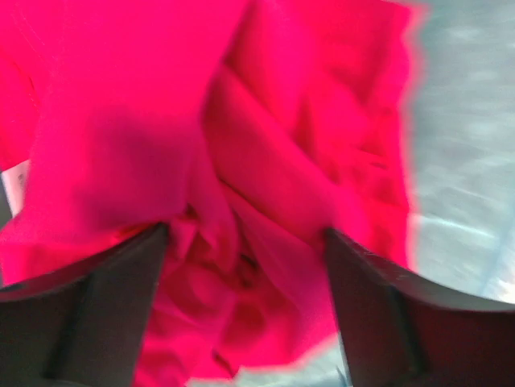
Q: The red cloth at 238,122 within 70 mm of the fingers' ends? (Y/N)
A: Y
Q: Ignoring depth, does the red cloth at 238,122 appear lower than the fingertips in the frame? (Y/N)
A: N
